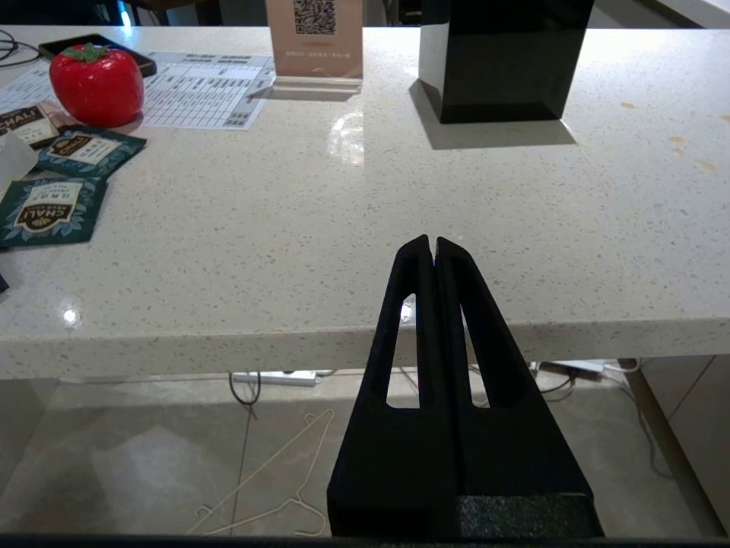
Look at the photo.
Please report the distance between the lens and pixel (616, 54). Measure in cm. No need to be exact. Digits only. 68
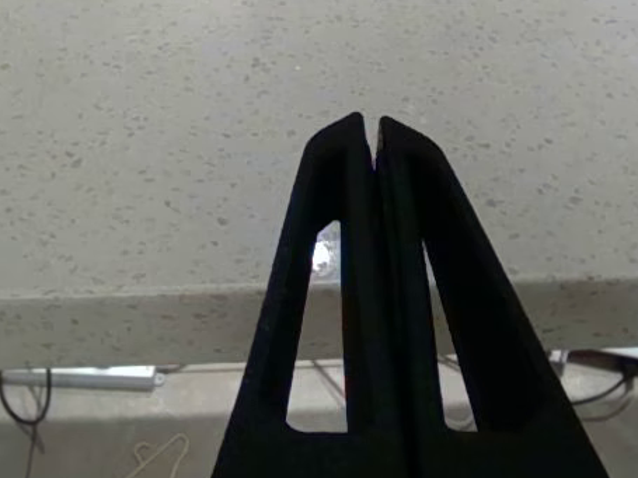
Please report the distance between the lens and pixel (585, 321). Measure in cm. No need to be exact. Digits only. 33
